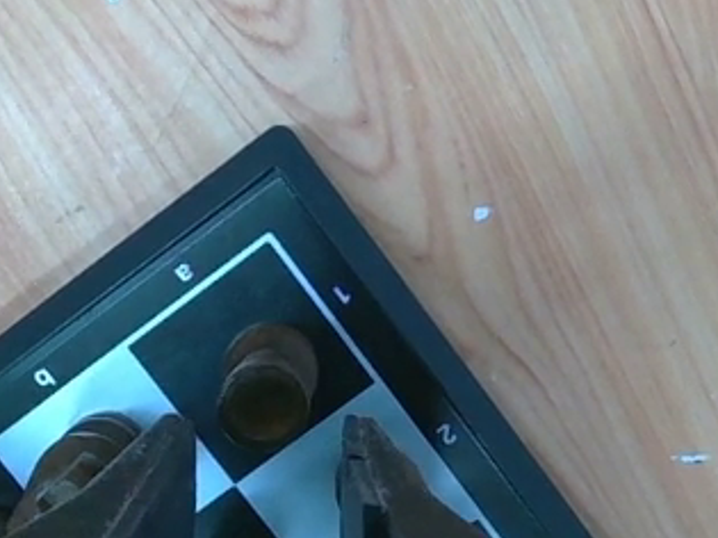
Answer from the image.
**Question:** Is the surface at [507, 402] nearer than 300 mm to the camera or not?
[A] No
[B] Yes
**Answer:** [B]

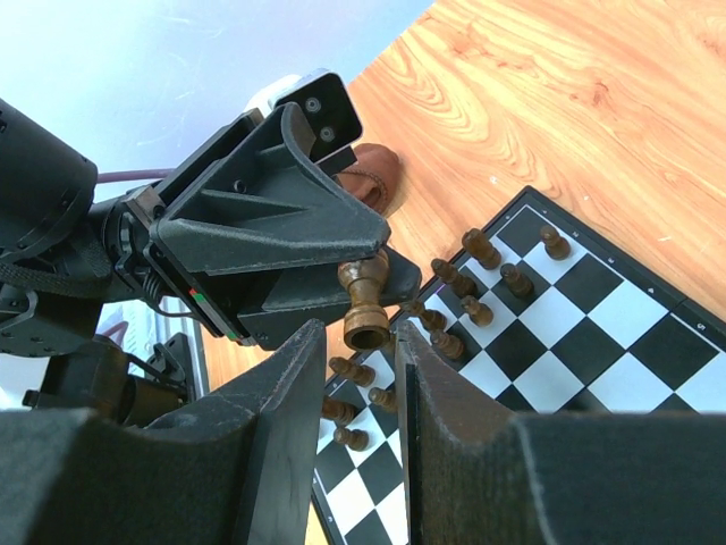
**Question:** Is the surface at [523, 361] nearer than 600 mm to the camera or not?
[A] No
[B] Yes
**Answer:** [B]

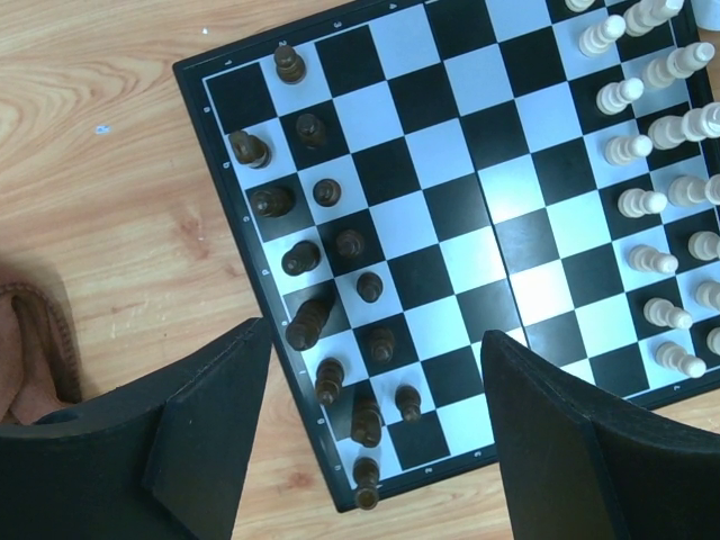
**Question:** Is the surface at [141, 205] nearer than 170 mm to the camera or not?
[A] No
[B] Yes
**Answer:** [A]

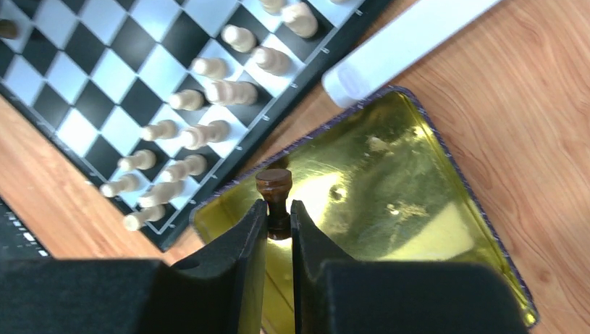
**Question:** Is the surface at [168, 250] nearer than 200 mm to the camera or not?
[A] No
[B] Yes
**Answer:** [A]

